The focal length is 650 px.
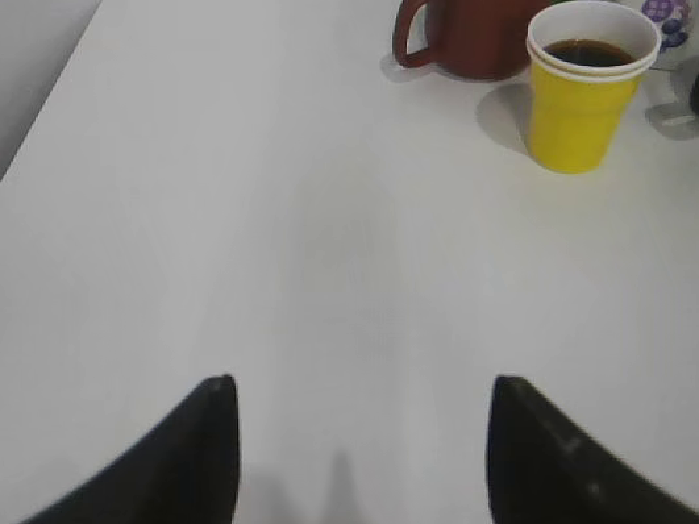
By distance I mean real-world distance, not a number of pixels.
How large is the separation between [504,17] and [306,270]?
0.739 ft

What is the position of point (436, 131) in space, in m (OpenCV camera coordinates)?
(0.060, -0.090, 0.442)

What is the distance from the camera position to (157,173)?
0.434 metres

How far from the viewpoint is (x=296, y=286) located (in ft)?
1.193

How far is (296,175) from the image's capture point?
423 mm

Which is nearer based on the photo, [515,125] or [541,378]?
[541,378]

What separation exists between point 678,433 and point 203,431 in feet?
0.860

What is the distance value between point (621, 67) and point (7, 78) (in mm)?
448

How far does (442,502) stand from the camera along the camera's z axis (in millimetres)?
282

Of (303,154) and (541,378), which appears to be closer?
(541,378)

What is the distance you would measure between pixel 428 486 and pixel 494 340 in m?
0.084

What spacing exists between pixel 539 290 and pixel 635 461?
0.098 metres

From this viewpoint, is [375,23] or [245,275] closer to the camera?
[245,275]

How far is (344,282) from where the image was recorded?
1.189 feet

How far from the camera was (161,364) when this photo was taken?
33.7cm

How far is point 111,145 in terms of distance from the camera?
1.498 feet

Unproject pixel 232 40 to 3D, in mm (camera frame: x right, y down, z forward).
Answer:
(-98, -185, 538)

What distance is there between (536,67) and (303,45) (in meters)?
0.222

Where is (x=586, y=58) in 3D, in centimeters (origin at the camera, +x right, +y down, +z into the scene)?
(13.9, -12.0, 38.1)

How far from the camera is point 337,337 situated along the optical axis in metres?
0.339

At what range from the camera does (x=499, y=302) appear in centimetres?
34.7
